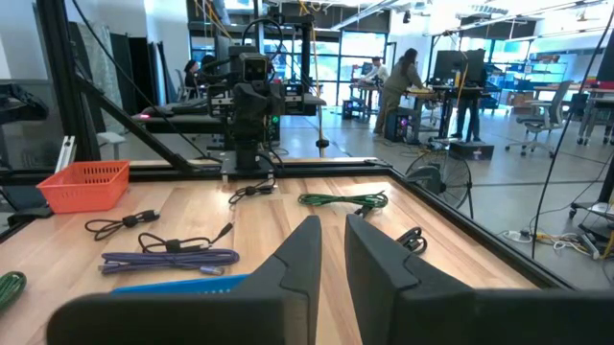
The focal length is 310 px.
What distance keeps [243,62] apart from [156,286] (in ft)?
1.366

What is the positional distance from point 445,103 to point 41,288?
5357mm

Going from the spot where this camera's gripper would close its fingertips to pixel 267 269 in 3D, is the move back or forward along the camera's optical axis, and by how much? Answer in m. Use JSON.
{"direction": "back", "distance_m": 0.043}

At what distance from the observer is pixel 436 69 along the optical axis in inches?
196.44

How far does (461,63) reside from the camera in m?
4.687

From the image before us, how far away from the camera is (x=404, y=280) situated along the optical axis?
2.47 inches

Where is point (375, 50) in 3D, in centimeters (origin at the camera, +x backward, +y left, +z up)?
(-548.2, -124.5, 221.2)

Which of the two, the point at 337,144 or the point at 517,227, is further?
the point at 337,144

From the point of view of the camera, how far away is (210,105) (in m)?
0.543

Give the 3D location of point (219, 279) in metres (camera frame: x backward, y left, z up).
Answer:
(-0.302, 0.083, -0.101)

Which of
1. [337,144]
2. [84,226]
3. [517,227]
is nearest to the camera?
[84,226]

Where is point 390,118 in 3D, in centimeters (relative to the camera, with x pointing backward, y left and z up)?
(-532.7, -146.9, 97.7)

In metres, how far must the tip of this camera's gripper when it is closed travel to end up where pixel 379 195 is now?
0.543

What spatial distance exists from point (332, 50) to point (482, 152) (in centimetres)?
300.8

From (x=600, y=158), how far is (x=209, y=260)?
6219 mm

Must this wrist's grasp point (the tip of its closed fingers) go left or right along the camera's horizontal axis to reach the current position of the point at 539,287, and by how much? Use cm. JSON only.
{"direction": "right", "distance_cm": 29.4}

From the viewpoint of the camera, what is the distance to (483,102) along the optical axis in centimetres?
535.4

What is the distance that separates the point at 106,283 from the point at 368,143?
16.237 feet

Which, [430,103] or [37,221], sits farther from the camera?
[430,103]

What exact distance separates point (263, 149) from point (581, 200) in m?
3.519

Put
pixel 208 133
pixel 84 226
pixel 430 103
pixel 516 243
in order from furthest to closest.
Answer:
pixel 430 103
pixel 516 243
pixel 208 133
pixel 84 226

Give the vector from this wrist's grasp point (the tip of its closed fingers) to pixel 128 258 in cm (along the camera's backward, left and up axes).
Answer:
(-28.4, 23.6, -8.7)

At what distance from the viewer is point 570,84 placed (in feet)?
15.977

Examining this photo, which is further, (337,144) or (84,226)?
(337,144)

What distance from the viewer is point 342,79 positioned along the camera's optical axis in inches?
221.73

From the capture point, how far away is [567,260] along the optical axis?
208.2 centimetres

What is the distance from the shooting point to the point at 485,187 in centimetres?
339.9
